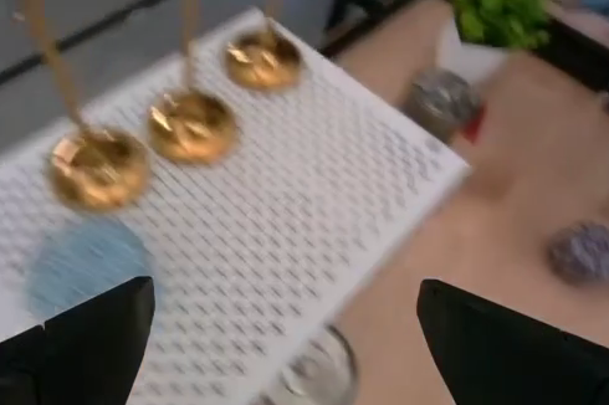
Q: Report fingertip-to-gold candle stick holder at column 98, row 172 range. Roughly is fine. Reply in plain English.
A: It measures 192 millimetres.
